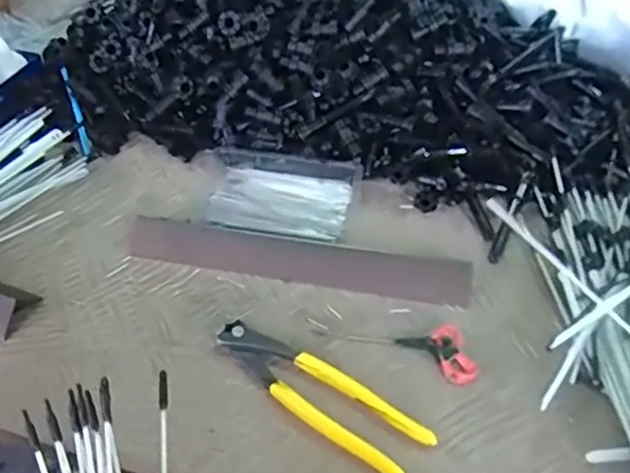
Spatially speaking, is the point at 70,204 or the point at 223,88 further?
the point at 223,88

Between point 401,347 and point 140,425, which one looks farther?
point 401,347

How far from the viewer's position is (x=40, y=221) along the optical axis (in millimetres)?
539

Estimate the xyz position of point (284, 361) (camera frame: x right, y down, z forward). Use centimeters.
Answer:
(-2.4, 9.3, 46.0)

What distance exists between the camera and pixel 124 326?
0.470 metres

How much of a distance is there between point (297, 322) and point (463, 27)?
0.405 m

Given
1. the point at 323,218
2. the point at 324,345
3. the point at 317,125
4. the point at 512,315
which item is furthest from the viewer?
the point at 317,125

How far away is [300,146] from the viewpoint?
0.623 m

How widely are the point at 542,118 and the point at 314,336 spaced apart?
333 millimetres

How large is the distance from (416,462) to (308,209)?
25.6 cm

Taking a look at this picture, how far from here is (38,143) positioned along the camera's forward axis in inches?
22.19

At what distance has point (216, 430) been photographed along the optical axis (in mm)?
412

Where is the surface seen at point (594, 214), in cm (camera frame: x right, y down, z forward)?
(23.4, -1.8, 58.0)

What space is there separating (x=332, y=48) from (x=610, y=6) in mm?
324

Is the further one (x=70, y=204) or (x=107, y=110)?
(x=107, y=110)

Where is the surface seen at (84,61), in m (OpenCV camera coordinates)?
(-0.273, -0.207, 0.705)

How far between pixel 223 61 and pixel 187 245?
9.58 inches

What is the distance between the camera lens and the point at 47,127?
581mm

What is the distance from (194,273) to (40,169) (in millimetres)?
202

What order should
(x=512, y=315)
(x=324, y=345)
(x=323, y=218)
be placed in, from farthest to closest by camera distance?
(x=323, y=218) → (x=512, y=315) → (x=324, y=345)

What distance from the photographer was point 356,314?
50.1cm

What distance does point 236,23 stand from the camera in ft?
2.226

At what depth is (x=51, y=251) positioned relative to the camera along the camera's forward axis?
525mm
